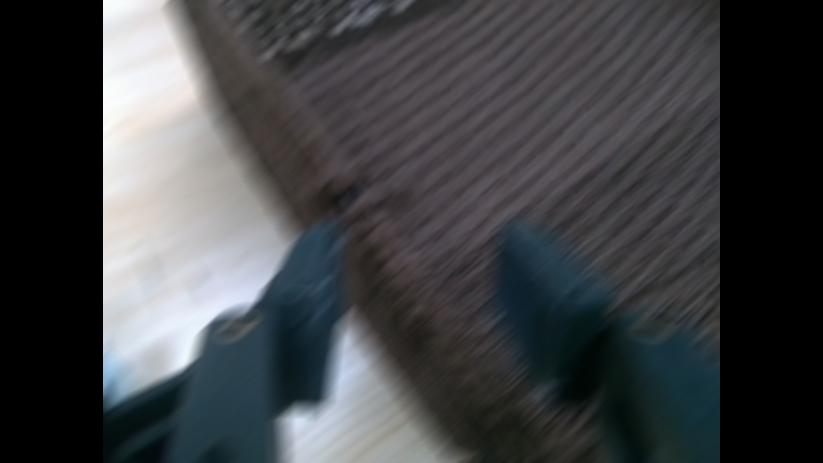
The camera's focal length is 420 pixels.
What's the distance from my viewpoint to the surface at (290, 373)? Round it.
Approximately 0.07 m
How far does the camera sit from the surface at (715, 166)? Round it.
Approximately 0.28 m
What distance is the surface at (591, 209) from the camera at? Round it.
Approximately 0.25 m
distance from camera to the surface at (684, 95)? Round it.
Approximately 0.30 m
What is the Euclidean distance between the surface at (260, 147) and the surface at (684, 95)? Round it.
Approximately 0.29 m
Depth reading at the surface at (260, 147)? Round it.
Approximately 0.19 m
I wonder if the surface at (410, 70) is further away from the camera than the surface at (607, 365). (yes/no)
Yes
